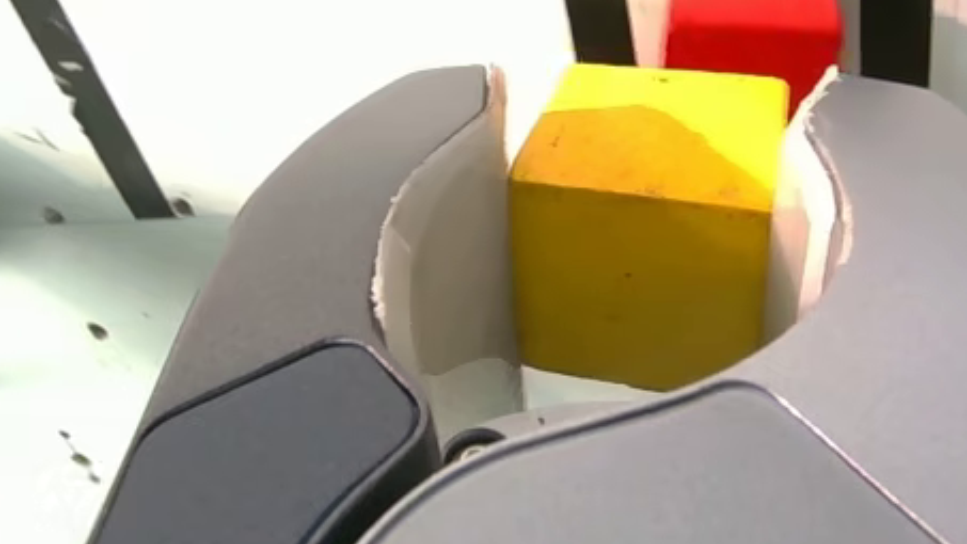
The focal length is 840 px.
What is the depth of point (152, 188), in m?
0.319
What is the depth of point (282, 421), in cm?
6.8
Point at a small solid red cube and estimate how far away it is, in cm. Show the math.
Pixel: (741, 16)
Opposite edges: (666, 26), (841, 43)
Size in the image = sqrt((841 - 666)^2 + (43 - 26)^2) = 176 px
Real size ≈ 3.9 cm
Depth = focal length * real size / size in the image = 840 * 3.9 / 176 = 18.6 cm
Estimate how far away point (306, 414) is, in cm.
6.8
